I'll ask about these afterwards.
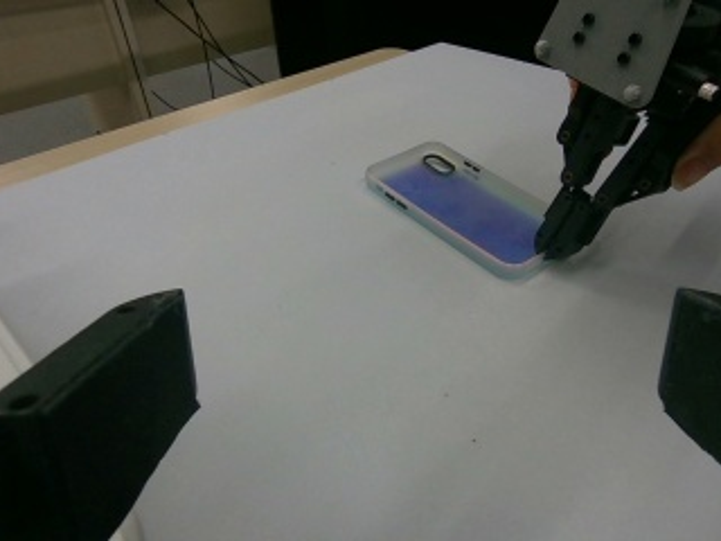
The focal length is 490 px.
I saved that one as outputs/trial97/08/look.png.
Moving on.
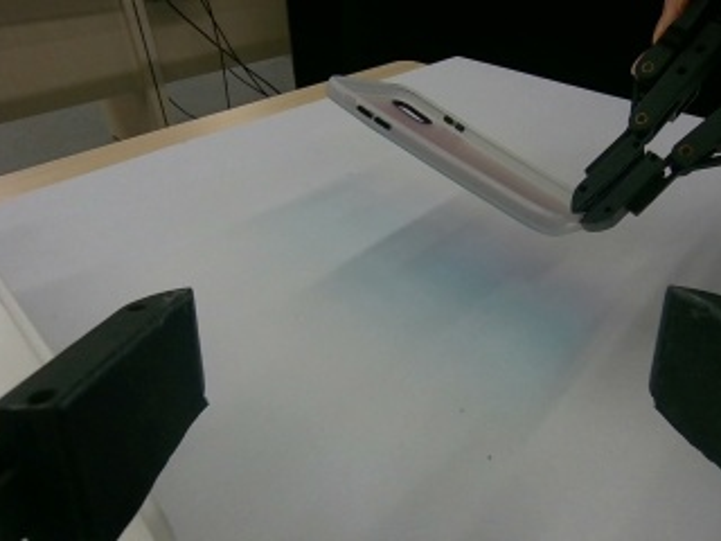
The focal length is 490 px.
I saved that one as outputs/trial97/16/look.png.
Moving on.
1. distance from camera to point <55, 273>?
I'd estimate 30.4 centimetres.
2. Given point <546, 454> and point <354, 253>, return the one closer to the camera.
Point <546, 454> is closer to the camera.
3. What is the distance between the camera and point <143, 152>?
Roughly 49.4 centimetres.
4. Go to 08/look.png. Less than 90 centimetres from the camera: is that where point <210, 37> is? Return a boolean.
false
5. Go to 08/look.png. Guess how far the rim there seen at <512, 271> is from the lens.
Close to 28.6 centimetres.
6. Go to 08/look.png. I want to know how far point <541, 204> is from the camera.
The depth is 34.2 centimetres.
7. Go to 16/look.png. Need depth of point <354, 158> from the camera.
About 42.4 centimetres from the camera.
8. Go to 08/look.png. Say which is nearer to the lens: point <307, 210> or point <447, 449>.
Point <447, 449>, by the look of it.
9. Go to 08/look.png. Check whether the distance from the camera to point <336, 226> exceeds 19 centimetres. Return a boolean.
true
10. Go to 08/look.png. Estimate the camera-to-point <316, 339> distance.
Estimated at 25.0 centimetres.
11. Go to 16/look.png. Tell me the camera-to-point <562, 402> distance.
Roughly 22.2 centimetres from the viewpoint.
